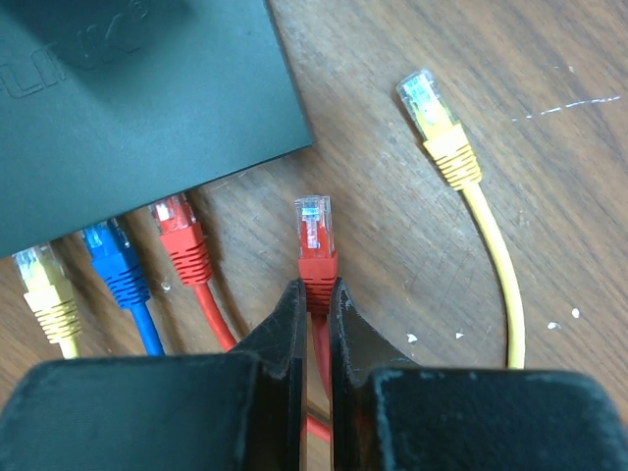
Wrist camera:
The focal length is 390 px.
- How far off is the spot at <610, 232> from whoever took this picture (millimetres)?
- 148 millimeters.
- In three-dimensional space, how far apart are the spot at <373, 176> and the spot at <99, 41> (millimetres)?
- 98 millimeters.
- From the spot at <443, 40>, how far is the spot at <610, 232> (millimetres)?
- 97 millimeters.
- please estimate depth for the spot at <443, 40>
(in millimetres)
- 133 millimeters.
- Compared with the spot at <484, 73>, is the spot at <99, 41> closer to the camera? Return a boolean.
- True
